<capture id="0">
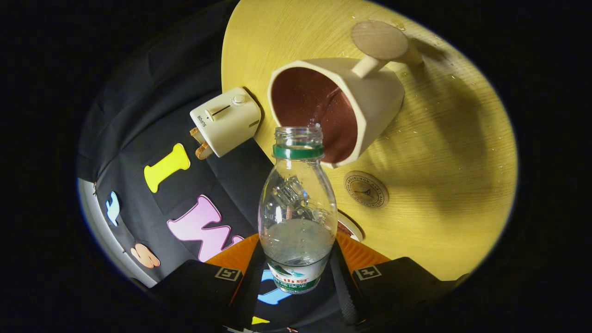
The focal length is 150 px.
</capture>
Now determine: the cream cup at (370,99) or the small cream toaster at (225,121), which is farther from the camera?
the small cream toaster

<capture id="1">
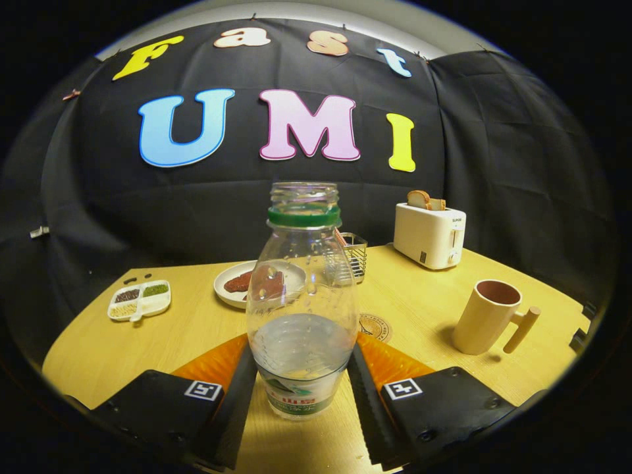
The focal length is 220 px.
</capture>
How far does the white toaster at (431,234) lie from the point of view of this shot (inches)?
~18.1in

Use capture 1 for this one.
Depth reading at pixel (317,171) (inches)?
~24.9in

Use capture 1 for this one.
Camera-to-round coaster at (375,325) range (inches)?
~11.0in

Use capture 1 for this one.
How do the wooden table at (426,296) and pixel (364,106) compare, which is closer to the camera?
the wooden table at (426,296)

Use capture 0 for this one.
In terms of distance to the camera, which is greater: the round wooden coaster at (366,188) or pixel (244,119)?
pixel (244,119)

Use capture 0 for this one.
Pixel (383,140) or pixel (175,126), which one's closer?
pixel (383,140)

